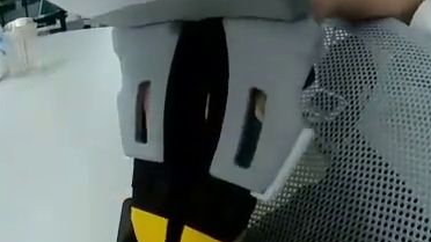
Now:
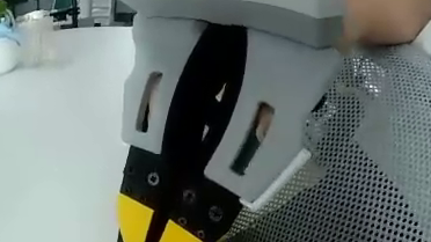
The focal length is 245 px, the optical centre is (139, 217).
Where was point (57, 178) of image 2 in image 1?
[50, 191]
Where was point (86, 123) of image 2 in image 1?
[77, 129]
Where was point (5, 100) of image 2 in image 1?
out of view
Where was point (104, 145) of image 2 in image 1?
[97, 151]
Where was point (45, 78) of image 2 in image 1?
[34, 85]
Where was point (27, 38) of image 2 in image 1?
[12, 47]
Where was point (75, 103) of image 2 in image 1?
[65, 109]
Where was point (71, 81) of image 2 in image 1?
[60, 86]
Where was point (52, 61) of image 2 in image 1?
[40, 68]
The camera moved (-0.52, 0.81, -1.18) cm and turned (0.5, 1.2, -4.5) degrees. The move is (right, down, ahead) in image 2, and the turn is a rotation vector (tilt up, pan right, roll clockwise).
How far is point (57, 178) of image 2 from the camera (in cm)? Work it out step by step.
Same point in image 1: (50, 191)
Lens distortion: too large to triangulate
Depth ≈ 21.3 cm
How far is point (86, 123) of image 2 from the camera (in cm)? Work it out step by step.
Same point in image 1: (77, 129)
Lens distortion: too large to triangulate
Depth ≈ 27.3 cm
